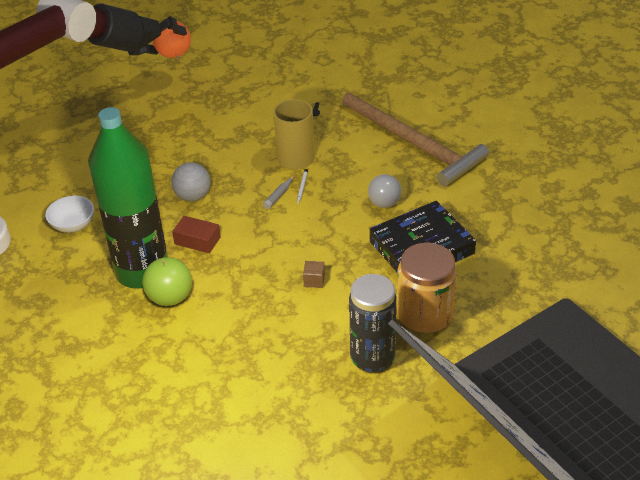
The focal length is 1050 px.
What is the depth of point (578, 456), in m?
1.401
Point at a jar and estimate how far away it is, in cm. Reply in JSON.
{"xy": [372, 322], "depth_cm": 145.2}
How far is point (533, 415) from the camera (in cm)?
145.1
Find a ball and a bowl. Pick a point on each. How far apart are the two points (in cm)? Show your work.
Ball: at (384, 191), depth ≈ 175.0 cm
Bowl: at (70, 213), depth ≈ 179.9 cm
Offset across the image ≈ 53.4 cm
Depth offset = 179.9 - 175.0 = 4.9 cm
Straight-line distance = √(offset across the image² + depth offset²) = √(53.4² + 4.9²) = 53.6 cm
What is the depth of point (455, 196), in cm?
180.5
